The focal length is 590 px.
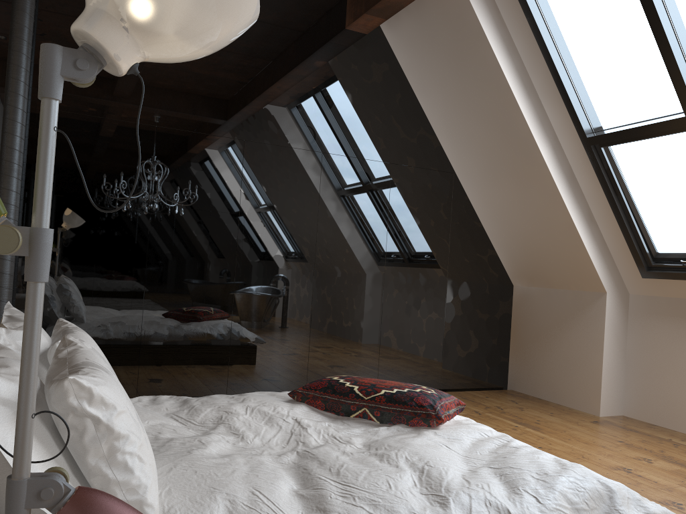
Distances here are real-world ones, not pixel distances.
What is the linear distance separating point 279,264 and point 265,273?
137 millimetres

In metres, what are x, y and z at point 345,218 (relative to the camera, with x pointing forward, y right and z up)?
(5.00, 0.02, 0.32)

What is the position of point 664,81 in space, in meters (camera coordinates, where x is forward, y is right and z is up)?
(3.70, 2.00, 1.09)

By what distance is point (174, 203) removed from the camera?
4396 millimetres

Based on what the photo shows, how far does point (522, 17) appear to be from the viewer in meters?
4.18

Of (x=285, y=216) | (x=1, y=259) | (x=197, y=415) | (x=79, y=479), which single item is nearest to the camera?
(x=79, y=479)

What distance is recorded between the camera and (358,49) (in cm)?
504

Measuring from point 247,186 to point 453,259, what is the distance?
6.68ft

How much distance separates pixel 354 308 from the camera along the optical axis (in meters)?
5.04

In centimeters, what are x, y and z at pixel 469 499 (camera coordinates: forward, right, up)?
(177, 38, -72)

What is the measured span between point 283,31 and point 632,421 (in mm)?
4159

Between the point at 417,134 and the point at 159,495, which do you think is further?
the point at 417,134

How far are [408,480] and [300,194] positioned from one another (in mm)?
3237

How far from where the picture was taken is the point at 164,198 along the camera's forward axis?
4365 millimetres

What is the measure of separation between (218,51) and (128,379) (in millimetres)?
2532

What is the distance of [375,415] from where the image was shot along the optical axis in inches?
103

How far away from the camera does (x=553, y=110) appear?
444 centimetres

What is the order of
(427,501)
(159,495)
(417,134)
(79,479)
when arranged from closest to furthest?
1. (79,479)
2. (159,495)
3. (427,501)
4. (417,134)

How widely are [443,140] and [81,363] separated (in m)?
4.30

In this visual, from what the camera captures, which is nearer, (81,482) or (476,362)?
(81,482)

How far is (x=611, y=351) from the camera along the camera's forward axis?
4.83 m

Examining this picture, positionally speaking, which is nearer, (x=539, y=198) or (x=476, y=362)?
(x=539, y=198)

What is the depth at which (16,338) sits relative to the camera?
6.60 feet
